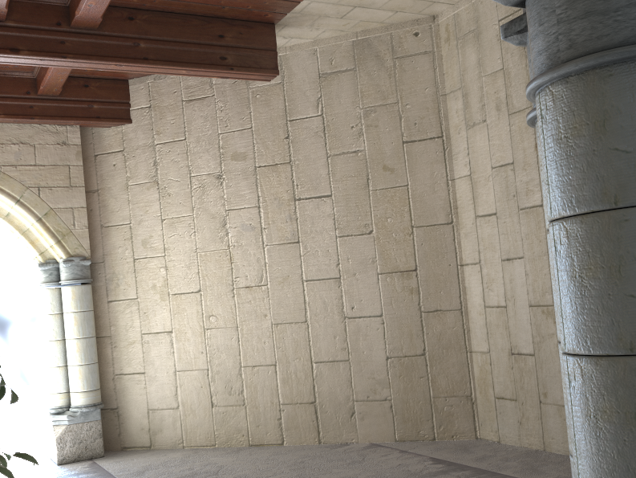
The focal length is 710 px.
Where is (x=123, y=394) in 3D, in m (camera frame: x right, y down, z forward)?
(-1.77, 1.41, 6.29)

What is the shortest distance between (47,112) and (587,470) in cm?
580

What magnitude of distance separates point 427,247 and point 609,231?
4548 millimetres

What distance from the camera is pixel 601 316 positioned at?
1164 mm

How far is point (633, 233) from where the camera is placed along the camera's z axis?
3.74 feet

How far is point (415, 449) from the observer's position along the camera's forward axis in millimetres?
5328

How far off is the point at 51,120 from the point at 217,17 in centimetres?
183

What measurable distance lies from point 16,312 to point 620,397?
7.46 m

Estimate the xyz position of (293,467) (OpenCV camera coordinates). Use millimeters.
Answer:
(-173, 1655, 5074)

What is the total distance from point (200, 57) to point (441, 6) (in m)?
1.91

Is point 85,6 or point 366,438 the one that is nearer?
point 85,6

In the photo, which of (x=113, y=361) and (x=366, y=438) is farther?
(x=113, y=361)

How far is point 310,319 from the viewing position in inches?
232

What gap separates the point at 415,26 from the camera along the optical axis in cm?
582

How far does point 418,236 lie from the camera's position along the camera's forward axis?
225 inches

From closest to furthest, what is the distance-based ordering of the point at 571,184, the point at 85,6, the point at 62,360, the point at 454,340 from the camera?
the point at 571,184 → the point at 85,6 → the point at 454,340 → the point at 62,360

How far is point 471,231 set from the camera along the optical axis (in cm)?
553

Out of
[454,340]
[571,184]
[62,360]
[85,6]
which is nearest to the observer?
[571,184]

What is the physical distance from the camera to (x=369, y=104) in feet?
19.3

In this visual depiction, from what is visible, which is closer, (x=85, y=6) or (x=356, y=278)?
(x=85, y=6)

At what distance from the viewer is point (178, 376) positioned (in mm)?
6165

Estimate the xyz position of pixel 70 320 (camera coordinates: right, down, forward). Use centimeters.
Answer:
(-216, 71, 606)

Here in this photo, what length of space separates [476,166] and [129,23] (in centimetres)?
272
